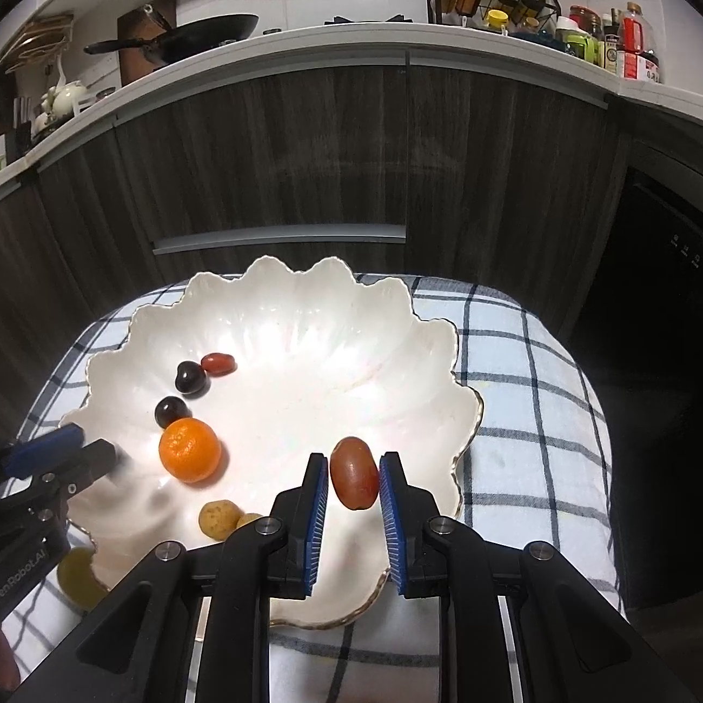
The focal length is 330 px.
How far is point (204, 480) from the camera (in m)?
0.211
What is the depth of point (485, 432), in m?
0.230
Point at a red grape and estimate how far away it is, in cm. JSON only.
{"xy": [355, 473], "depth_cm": 11.4}
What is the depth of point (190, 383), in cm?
24.9
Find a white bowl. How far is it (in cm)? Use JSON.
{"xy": [294, 319], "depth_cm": 28.8}
